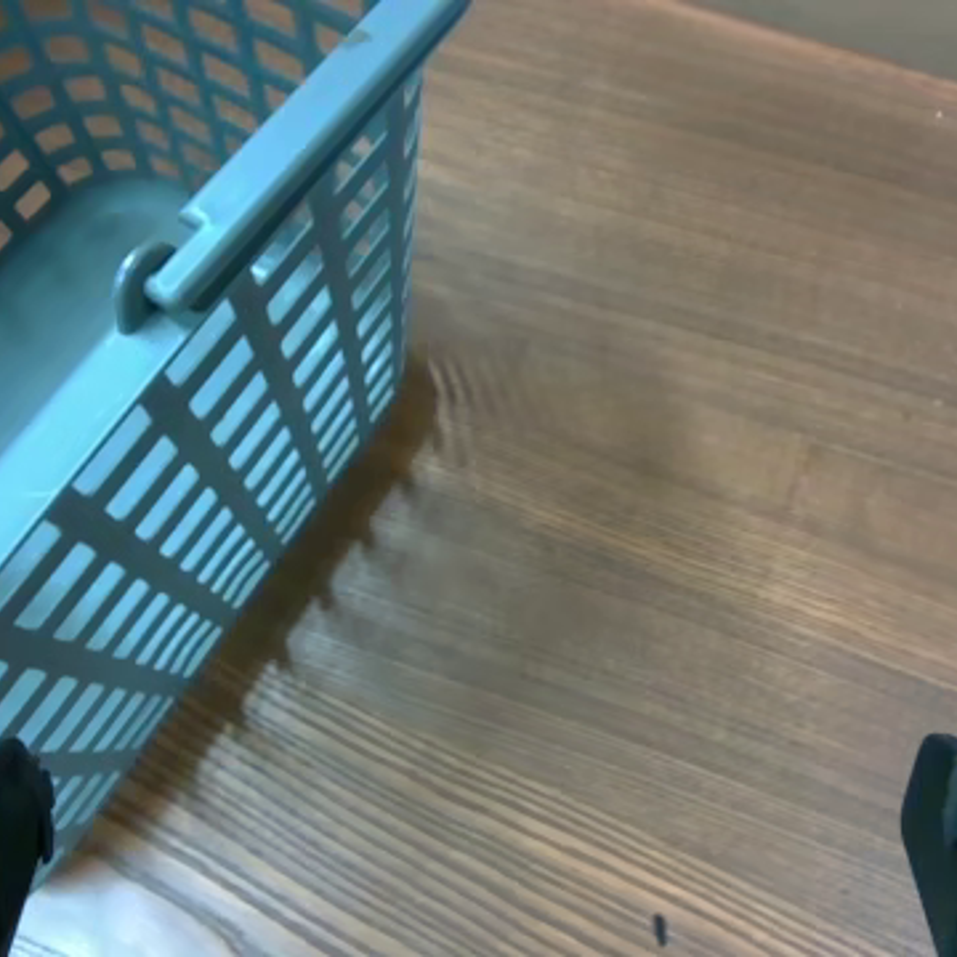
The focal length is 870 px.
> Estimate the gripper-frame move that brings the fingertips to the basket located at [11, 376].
left: 249 mm, down: 79 mm and forward: 364 mm
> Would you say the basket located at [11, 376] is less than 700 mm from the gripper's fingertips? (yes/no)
yes
